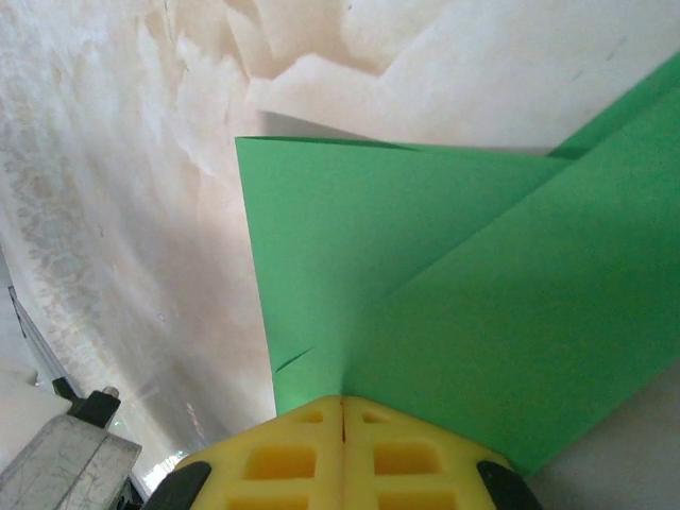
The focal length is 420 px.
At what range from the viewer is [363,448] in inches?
2.68

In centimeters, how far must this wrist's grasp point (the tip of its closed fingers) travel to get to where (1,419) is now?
8.0

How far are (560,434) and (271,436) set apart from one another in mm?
46

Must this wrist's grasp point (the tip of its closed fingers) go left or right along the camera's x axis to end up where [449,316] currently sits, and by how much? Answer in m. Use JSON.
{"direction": "right", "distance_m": 0.017}

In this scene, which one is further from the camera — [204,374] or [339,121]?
[204,374]

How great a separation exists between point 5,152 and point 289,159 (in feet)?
1.05

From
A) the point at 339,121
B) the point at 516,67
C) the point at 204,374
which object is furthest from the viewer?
the point at 204,374

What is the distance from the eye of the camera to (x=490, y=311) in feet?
0.20

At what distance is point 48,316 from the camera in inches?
14.63

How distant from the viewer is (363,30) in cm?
6.3

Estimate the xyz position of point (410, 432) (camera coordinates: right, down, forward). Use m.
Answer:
(0.012, 0.030, 0.073)

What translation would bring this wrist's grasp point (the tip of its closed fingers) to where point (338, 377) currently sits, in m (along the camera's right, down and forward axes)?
(-0.001, -0.010, -0.002)

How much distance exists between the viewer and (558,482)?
6.2 centimetres

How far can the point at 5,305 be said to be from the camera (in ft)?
1.82

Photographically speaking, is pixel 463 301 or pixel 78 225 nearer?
pixel 463 301

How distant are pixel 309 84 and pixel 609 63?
0.05 metres

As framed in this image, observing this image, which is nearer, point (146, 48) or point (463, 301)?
point (463, 301)

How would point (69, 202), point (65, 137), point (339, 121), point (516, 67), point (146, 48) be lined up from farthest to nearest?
point (69, 202), point (65, 137), point (146, 48), point (339, 121), point (516, 67)

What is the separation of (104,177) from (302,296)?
118 millimetres

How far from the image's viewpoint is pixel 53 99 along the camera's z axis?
0.602 ft

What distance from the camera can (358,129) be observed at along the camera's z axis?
69 millimetres

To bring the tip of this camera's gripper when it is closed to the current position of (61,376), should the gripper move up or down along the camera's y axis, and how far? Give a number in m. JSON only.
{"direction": "down", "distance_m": 0.086}

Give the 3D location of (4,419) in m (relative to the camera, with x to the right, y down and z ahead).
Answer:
(-0.079, 0.037, 0.097)

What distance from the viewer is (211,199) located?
0.360ft

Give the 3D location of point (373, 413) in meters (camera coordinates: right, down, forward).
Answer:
(0.006, 0.030, 0.081)

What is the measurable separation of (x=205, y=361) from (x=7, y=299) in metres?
0.57
